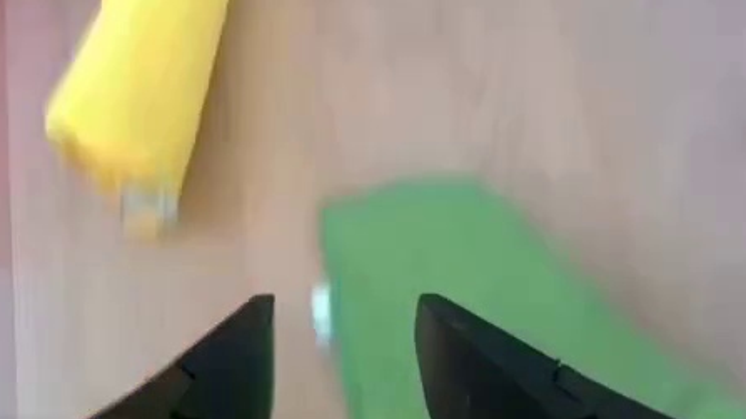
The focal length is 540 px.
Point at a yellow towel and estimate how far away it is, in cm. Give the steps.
Position in the image: (131, 94)
Edge pixels: (77, 52), (207, 85)
Size in pixels = sqrt((207 - 77)**2 + (85 - 52)**2) = 134 px
Real size ~ 5.2 cm
Distance from the camera = focal length * real size / size in pixels = 540 * 5.2 / 134 = 21.0 cm
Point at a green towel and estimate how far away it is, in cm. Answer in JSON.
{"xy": [428, 236], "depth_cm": 20.4}
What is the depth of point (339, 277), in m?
0.22
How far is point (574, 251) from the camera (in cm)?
18.7
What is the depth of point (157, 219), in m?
0.24
